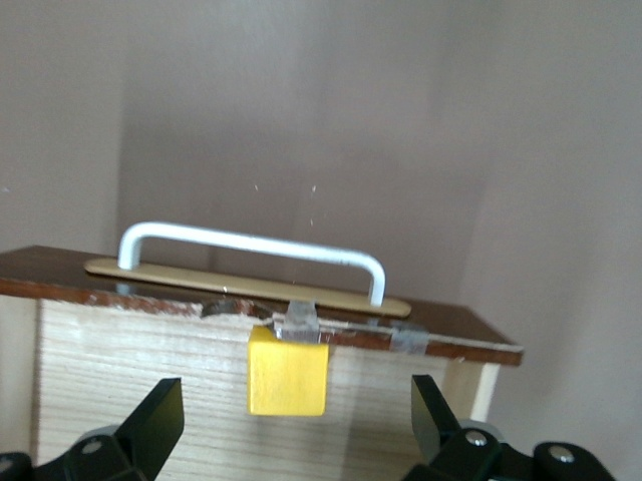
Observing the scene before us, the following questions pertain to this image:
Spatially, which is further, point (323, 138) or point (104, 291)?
point (323, 138)

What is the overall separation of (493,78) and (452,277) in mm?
194

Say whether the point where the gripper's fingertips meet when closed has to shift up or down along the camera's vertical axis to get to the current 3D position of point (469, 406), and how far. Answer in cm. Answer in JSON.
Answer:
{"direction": "down", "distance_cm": 4.3}

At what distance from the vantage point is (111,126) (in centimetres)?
35.4

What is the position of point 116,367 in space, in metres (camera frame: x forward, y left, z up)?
(0.272, 0.146, -0.088)

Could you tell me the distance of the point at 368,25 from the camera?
0.34m

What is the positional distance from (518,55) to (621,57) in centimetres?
9.7

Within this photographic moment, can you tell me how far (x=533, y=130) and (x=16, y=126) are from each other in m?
0.48

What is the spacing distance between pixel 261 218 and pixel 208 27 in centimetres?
17.6

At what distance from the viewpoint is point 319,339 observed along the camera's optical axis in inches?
8.04

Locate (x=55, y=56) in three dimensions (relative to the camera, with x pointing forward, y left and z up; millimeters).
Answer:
(339, 236, 164)

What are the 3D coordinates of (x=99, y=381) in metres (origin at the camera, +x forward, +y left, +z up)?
(0.273, 0.159, -0.099)

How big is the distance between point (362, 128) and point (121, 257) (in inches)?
9.26

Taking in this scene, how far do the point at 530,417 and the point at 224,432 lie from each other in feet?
1.12

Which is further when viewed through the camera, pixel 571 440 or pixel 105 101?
pixel 571 440

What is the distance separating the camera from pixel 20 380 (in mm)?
262

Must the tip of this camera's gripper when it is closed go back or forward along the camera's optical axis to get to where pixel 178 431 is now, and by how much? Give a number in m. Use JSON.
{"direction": "back", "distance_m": 0.019}

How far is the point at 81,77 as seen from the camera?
34.4 centimetres

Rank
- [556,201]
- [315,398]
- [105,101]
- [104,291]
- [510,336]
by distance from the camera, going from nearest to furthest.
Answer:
[104,291] → [315,398] → [105,101] → [556,201] → [510,336]

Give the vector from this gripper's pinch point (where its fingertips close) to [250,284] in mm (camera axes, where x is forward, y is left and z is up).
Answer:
(76, 34, 34)

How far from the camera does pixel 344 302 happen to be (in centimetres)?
23.4

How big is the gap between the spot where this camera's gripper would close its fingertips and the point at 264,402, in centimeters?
7.7

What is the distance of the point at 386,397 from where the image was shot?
0.28 meters

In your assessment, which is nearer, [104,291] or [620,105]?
[104,291]

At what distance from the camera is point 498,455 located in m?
0.10

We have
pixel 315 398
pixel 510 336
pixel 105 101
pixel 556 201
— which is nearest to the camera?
pixel 315 398

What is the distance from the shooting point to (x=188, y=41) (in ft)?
1.12
